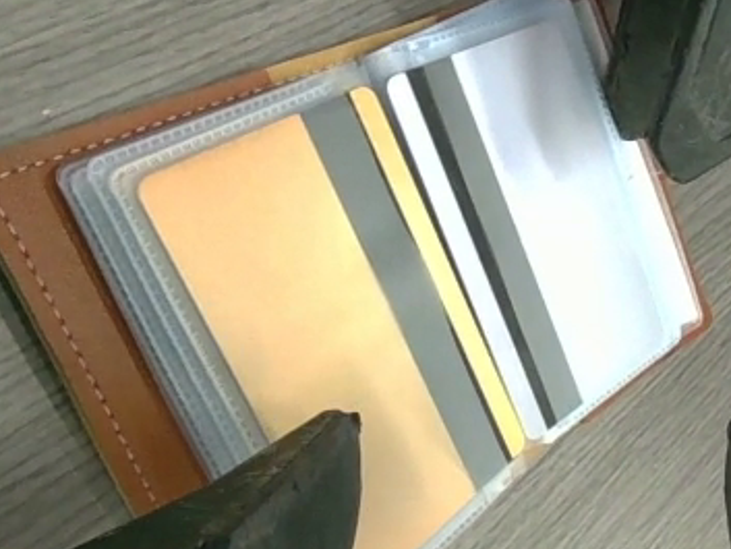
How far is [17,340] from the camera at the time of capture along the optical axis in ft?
0.522

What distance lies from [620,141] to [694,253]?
0.059m

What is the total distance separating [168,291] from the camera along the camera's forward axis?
156 mm

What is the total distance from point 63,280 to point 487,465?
0.090 meters

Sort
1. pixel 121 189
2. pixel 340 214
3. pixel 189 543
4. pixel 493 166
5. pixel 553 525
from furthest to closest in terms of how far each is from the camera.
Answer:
pixel 553 525, pixel 493 166, pixel 340 214, pixel 121 189, pixel 189 543

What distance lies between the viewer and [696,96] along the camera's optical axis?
0.173 m

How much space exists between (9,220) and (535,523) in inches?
5.25

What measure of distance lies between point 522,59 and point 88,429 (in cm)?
11.9

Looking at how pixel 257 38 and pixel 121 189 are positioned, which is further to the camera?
pixel 257 38

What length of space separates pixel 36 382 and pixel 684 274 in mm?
156

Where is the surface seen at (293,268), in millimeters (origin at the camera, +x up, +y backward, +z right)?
(1, -169, -12)

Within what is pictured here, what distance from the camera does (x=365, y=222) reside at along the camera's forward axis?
0.178 m

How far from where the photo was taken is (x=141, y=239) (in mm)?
154

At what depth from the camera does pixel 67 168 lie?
158 mm

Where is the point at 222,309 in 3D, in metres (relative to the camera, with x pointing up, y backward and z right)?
(-0.006, -0.160, -0.023)

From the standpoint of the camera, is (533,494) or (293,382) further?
(533,494)

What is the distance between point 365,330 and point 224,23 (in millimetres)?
64

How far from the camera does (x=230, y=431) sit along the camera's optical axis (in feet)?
0.524

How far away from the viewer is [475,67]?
0.645 ft

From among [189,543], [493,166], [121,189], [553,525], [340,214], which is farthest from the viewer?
[553,525]

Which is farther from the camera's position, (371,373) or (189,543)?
(371,373)

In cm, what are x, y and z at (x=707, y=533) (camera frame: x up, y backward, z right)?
(-7.8, -25.2, 10.2)

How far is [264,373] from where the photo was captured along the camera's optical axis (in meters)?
0.163
